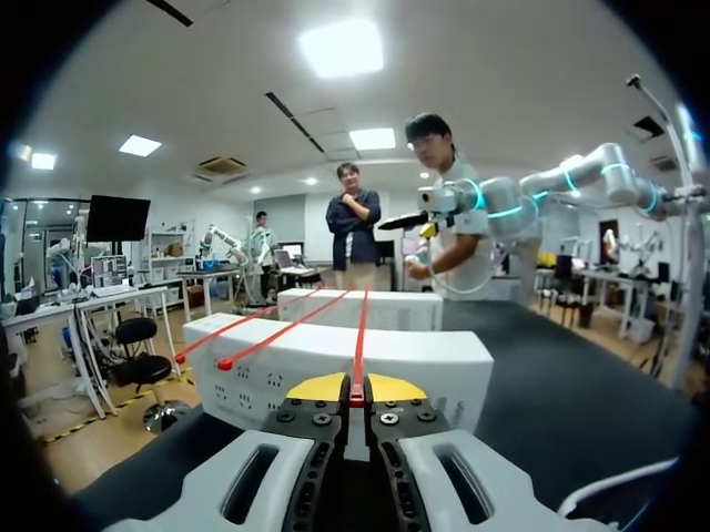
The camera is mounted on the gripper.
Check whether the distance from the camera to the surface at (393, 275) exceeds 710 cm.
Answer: no
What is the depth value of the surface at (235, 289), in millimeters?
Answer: That's 4489 mm.
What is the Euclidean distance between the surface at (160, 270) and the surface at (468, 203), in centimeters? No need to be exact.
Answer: Roughly 469 cm.
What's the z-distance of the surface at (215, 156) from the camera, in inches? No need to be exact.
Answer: It's about 116 in away.
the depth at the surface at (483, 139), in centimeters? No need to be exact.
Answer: 271 cm, roughly.
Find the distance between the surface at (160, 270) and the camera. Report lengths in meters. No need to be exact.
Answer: 3.13 m from the camera.
